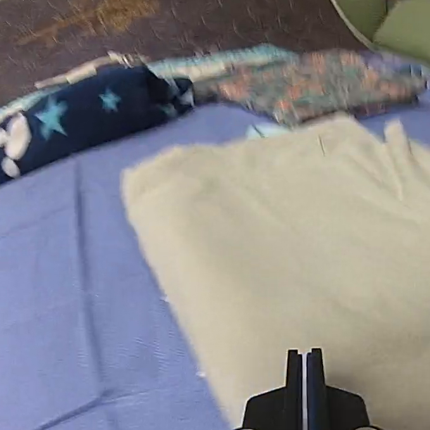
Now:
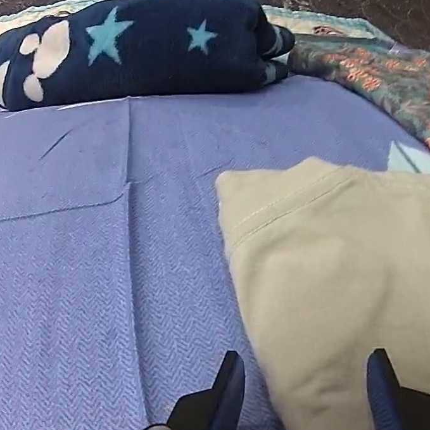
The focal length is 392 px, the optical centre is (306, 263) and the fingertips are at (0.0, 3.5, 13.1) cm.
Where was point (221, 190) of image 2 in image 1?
[122, 181]
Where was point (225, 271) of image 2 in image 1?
[131, 225]
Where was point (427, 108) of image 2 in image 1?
[275, 96]
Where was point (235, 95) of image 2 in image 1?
[144, 130]
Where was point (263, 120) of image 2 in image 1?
[158, 139]
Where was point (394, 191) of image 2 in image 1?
[229, 150]
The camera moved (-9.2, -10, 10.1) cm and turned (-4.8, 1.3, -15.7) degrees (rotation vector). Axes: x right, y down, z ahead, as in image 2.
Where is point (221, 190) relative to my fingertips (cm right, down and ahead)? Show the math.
Same point in image 1: (122, 181)
Lens distortion: too large to triangulate
Depth ≈ 18.5 cm
Right of the camera = (x - centre x) · depth / focal length = (221 - 306) · 18.5 / 392 = -4.0 cm
Down from the camera = (y - centre y) · depth / focal length = (190 - 263) · 18.5 / 392 = -3.4 cm
From the fingertips = (right, down, depth) - fingertips = (-4.0, -3.4, 18.5) - (0.0, 3.5, 13.1) = (-4.0, -6.9, 5.4) cm
Would the fingertips close on that exact spot? no
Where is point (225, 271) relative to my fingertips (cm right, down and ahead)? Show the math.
Same point in image 1: (131, 225)
Lens distortion: too large to triangulate
Depth ≈ 17.4 cm
Right of the camera = (x - centre x) · depth / focal length = (225 - 306) · 17.4 / 392 = -3.6 cm
Down from the camera = (y - centre y) · depth / focal length = (271 - 263) · 17.4 / 392 = 0.4 cm
From the fingertips = (right, down, depth) - fingertips = (-3.6, 0.4, 17.4) - (0.0, 3.5, 13.1) = (-3.6, -3.1, 4.3) cm
Would the fingertips close on that exact spot? no
